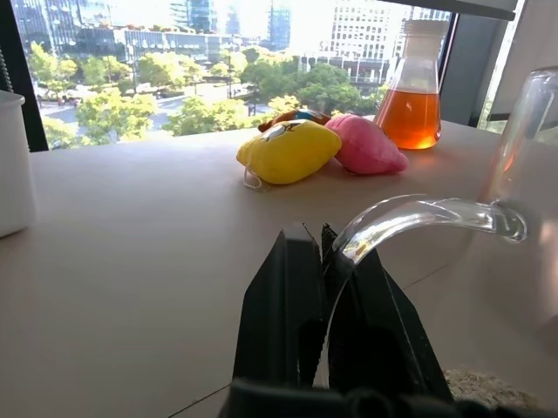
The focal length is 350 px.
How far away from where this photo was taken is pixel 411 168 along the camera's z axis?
1.551 ft

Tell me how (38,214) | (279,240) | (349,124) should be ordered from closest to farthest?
(279,240) → (38,214) → (349,124)

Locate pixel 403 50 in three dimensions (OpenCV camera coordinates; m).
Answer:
(0.176, -0.230, 0.487)

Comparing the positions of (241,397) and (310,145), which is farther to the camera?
(310,145)

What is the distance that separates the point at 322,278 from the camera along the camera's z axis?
6.9 centimetres

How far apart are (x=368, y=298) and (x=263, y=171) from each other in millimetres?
300

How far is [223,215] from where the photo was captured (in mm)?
306

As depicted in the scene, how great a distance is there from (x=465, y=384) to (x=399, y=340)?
0.11 metres

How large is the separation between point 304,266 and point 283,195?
0.29 m

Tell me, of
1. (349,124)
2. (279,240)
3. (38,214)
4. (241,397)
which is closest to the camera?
(241,397)

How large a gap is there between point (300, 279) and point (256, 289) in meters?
0.01

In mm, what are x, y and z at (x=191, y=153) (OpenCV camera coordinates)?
(-115, -75, 448)

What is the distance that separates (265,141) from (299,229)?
0.29m

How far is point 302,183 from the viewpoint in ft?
1.27

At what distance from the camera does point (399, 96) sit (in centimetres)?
48.5

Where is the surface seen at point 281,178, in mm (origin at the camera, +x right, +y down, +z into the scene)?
(2, -34, 363)

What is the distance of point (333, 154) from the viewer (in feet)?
1.28

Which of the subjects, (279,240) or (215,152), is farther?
(215,152)

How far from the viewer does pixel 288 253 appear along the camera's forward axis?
7.3cm

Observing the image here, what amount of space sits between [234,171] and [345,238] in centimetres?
33.3

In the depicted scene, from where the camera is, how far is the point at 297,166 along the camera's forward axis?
362 millimetres

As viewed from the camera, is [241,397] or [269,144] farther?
[269,144]

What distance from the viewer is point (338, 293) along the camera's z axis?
0.07 m
